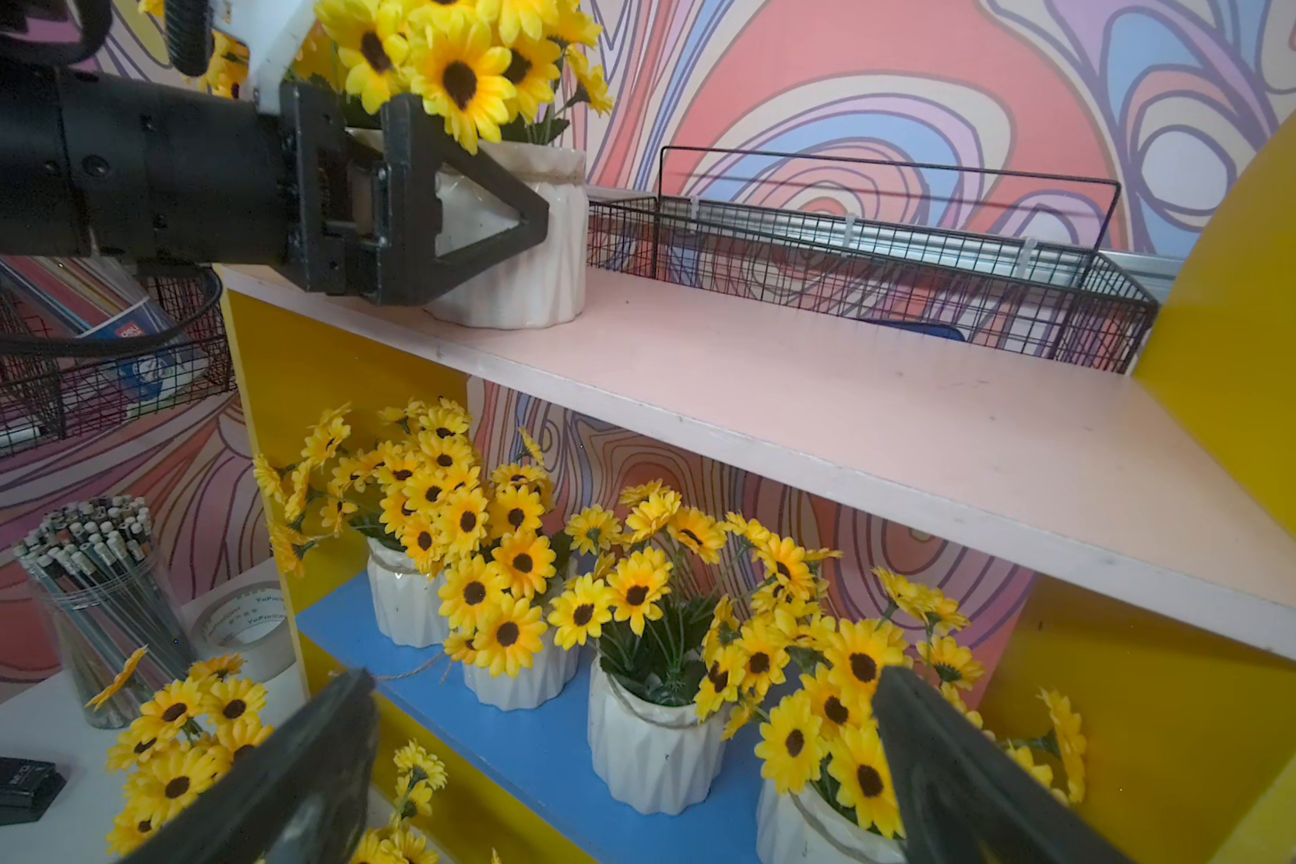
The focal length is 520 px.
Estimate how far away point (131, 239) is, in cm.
18.0
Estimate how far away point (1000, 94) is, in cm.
42.3
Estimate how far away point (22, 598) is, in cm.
52.5
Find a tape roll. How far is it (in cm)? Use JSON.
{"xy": [241, 625], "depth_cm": 58.6}
